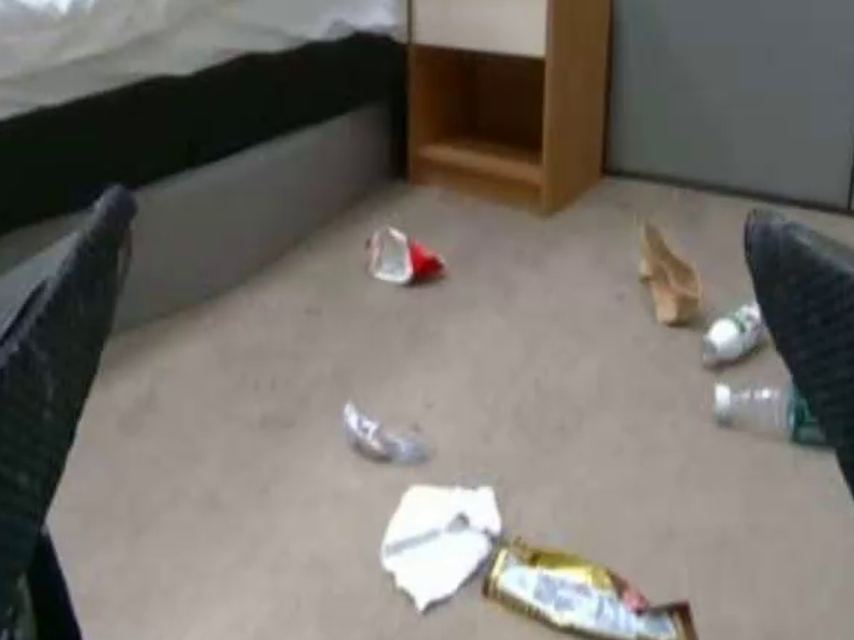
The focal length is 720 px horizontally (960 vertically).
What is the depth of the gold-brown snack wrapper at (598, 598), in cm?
63.8
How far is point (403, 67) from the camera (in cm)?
164.1
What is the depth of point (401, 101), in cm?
169.1
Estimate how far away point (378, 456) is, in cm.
87.0
